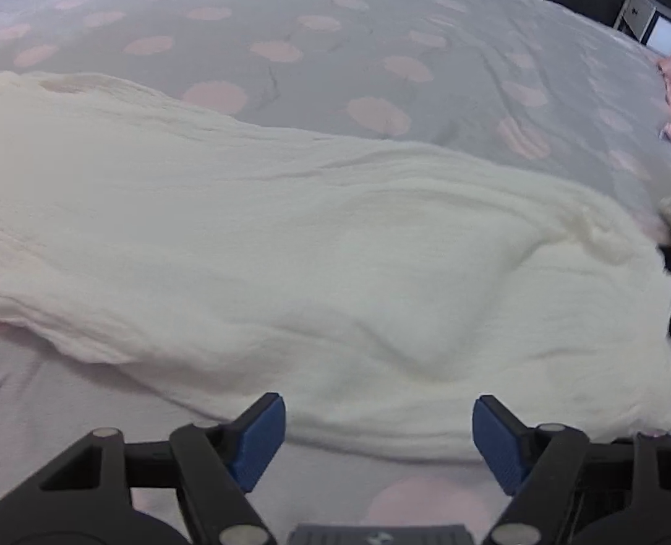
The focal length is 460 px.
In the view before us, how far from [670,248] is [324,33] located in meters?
0.538

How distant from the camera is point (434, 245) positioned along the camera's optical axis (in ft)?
0.984

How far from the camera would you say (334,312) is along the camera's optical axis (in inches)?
9.96

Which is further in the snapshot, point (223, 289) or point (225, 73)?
point (225, 73)

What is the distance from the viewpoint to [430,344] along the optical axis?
26.6 centimetres

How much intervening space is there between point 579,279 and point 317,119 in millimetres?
298

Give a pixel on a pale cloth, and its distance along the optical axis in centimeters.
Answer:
(606, 346), 25.8 centimeters

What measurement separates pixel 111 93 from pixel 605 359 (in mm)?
527

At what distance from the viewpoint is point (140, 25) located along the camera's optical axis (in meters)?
0.589

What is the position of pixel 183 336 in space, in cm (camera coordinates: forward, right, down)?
(24.0, -8.2, 3.4)

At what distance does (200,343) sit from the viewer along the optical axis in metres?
0.239

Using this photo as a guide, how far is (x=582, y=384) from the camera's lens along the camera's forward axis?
245 millimetres

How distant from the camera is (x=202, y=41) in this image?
1.833ft

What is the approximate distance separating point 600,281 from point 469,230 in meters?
0.105

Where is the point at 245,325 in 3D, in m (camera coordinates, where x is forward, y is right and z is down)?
(0.248, -0.049, 0.028)

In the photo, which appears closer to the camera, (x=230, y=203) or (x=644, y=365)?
(x=644, y=365)

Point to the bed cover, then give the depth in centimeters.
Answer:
(327, 38), 61.0 centimeters

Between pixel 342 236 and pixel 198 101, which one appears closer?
pixel 342 236

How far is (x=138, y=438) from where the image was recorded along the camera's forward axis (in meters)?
0.235
